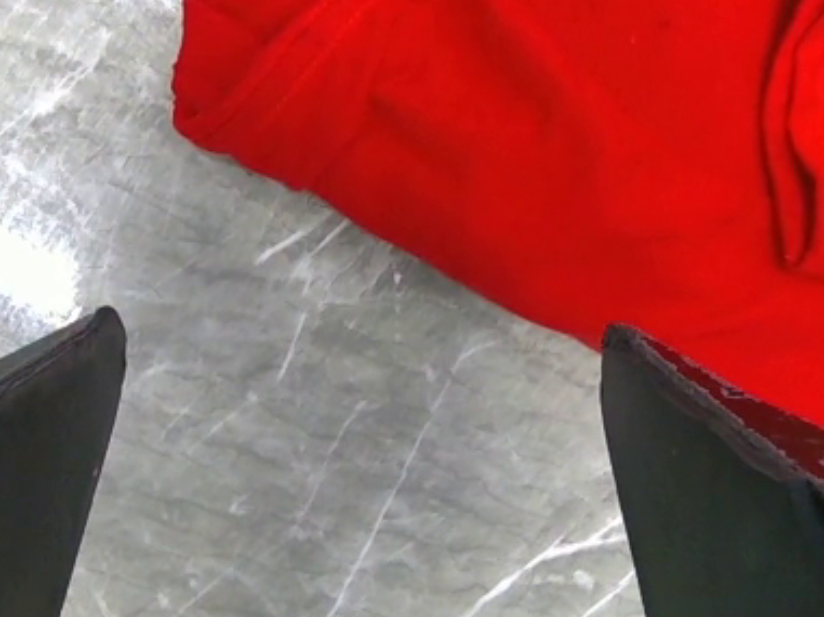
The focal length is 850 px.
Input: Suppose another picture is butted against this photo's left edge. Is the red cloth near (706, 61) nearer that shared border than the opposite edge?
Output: No.
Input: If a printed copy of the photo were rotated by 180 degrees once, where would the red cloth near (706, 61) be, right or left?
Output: Left.
